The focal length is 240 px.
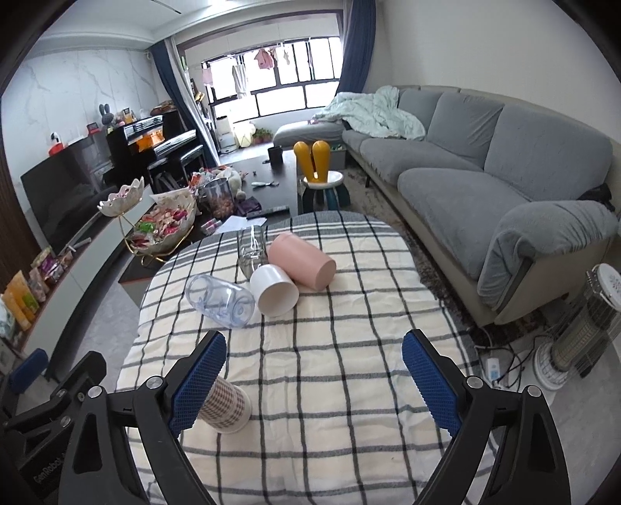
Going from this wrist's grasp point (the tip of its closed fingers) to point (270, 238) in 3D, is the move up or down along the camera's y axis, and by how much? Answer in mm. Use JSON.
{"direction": "up", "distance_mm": 103}

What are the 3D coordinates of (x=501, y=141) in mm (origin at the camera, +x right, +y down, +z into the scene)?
(1019, -681, 862)

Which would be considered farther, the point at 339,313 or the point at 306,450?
the point at 339,313

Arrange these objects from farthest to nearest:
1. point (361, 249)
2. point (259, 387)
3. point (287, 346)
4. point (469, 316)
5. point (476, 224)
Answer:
point (469, 316), point (476, 224), point (361, 249), point (287, 346), point (259, 387)

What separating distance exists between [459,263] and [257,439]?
2.436ft

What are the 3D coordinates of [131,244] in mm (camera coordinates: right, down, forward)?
(-629, -78, 647)

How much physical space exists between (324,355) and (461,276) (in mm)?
631

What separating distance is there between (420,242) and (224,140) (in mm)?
4331

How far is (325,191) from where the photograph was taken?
1453 millimetres

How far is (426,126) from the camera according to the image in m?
1.578

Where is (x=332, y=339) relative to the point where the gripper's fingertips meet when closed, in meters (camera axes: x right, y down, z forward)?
(0.025, 0.068, 0.205)

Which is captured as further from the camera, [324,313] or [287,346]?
[324,313]

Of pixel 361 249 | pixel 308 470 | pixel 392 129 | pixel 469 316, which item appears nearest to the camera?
pixel 308 470

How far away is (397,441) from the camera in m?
0.209

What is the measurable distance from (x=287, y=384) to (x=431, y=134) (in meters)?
1.927

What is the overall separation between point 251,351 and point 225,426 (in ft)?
0.412

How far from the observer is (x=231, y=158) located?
3.467 m

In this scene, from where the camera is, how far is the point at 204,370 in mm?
83

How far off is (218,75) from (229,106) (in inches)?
28.11

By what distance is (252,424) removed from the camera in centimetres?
24.7

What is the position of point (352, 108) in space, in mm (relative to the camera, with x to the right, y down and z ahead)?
(396, -1632, 2051)

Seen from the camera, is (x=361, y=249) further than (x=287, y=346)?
Yes

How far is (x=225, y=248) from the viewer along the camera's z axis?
1.785ft

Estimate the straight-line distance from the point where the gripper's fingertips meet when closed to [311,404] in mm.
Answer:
190

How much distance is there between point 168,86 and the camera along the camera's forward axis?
213.0cm

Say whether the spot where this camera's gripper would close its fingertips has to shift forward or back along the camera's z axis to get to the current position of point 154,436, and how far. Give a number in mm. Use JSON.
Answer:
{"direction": "back", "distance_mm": 86}

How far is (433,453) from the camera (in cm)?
18.6
